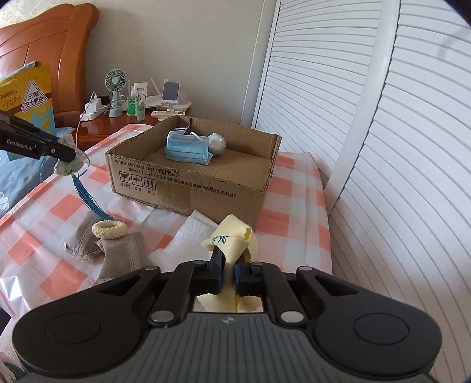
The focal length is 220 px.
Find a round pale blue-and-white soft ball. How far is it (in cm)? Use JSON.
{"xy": [217, 143], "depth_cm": 44.0}
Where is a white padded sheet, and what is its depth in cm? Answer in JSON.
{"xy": [182, 244], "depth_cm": 26.7}
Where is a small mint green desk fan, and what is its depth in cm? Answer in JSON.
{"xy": [116, 85], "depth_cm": 74.5}
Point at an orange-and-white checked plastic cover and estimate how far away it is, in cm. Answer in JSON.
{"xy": [294, 206], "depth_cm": 38.2}
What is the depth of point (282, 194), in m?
0.406
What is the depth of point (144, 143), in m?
0.401
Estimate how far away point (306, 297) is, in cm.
7.4
